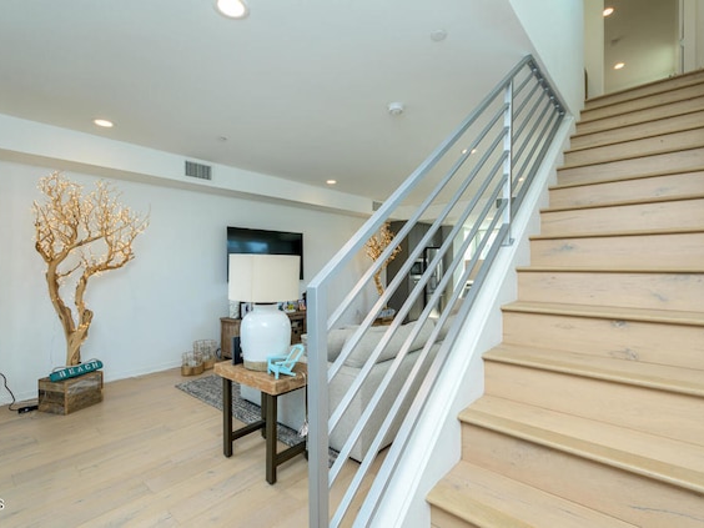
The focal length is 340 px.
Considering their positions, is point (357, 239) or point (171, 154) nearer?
point (357, 239)

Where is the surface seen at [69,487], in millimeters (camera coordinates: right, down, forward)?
(-1528, 1207, 1833)

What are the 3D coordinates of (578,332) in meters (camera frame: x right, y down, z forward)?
(0.89, 0.27, 1.34)

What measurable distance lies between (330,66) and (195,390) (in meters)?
3.04

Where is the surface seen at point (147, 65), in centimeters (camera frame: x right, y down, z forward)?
(-126, -123, 210)

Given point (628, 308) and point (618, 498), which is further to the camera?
point (628, 308)

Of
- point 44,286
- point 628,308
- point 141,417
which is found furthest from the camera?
point 44,286

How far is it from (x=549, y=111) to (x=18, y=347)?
16.3 ft

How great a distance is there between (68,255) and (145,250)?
0.76m

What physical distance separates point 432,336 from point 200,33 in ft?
6.44

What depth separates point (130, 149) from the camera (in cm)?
337

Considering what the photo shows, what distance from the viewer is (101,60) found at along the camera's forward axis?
2045mm

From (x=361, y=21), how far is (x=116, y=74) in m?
1.62

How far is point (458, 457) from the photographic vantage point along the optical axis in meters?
1.19

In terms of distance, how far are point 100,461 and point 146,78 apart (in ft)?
8.01

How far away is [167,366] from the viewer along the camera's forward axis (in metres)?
4.01

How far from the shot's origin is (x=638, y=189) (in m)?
1.91

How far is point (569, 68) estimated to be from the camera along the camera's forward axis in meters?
2.70

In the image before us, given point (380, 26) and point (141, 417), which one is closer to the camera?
point (380, 26)

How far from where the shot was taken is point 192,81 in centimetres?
229

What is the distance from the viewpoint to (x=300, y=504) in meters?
1.68

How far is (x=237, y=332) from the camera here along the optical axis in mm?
4146

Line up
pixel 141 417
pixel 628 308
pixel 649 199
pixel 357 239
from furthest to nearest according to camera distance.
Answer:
pixel 141 417 > pixel 649 199 > pixel 628 308 > pixel 357 239
